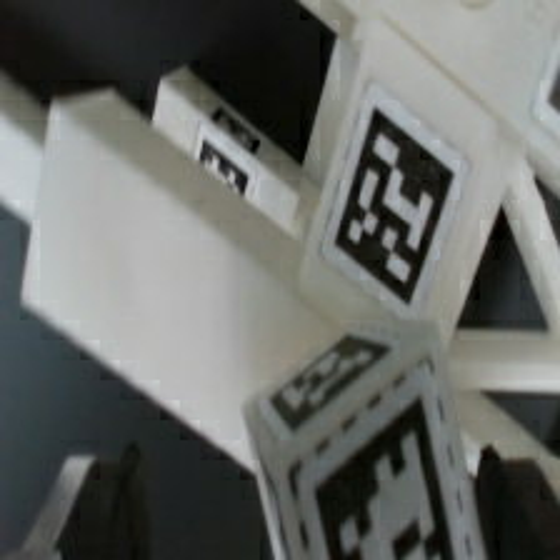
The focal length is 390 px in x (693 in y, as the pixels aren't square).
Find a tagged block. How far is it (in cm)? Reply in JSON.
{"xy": [411, 198], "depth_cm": 8.4}
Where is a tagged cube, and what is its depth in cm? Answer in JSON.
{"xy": [358, 453], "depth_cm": 5.8}
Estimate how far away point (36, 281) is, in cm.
8.9
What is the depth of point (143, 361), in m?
0.091
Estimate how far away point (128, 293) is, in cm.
8.9
